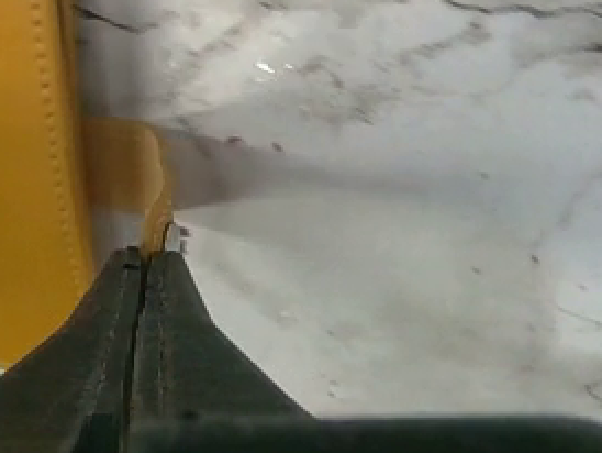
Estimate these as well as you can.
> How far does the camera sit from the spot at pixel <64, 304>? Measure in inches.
Roughly 7.4 in.
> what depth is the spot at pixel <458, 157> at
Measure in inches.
Estimated at 6.5 in.
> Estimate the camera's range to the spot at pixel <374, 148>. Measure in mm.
Its depth is about 167 mm.
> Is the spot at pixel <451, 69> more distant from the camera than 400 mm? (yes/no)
no
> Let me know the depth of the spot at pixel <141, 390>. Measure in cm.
About 8.7 cm from the camera.
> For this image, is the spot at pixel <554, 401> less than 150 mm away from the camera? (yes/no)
no
